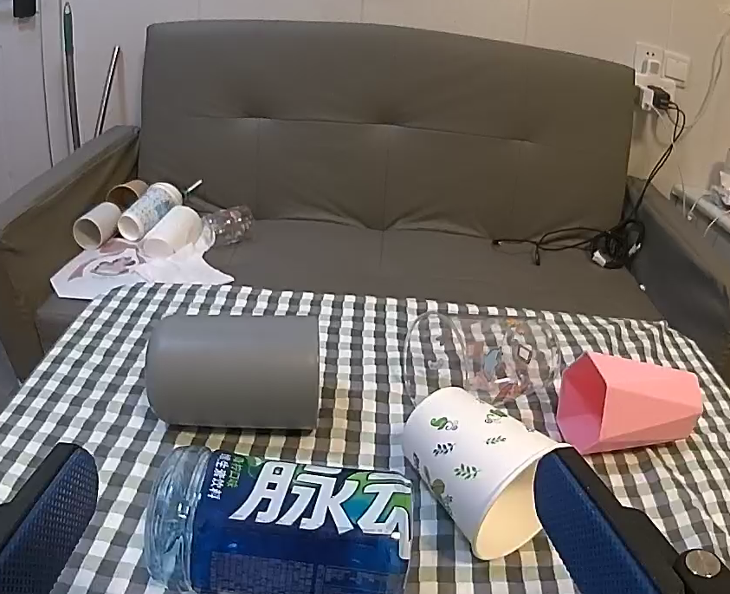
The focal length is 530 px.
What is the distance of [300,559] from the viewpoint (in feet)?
0.627

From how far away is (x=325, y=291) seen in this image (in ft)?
2.984

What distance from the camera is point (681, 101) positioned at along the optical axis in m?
1.161

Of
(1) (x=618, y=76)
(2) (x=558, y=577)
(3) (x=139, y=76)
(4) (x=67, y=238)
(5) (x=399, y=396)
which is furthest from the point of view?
(3) (x=139, y=76)

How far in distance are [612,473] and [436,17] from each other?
1.102 metres

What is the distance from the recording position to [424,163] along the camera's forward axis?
114.7 cm

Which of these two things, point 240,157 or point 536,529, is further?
point 240,157

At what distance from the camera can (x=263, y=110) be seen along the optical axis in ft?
3.681

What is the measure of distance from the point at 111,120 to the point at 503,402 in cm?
128.4

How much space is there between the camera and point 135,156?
1171mm

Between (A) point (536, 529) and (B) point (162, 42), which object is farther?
(B) point (162, 42)

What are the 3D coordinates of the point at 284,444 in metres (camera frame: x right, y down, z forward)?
(-0.049, 0.091, 0.320)

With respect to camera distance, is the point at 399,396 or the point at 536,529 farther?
the point at 399,396

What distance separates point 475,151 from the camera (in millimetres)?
1134

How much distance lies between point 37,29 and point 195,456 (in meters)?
1.447

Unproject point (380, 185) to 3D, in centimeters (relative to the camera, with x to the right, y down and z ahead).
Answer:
(3.6, -24.6, 116.2)

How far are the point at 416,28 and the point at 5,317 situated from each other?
1.040m

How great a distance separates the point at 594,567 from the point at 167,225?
3.363ft

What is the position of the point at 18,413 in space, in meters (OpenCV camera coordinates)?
(-0.233, 0.080, 0.302)

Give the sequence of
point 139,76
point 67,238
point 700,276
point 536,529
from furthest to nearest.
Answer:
point 139,76 > point 67,238 > point 700,276 > point 536,529

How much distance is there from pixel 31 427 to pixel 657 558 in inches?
13.82

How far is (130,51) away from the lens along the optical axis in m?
1.158

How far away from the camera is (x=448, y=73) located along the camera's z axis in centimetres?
108.8
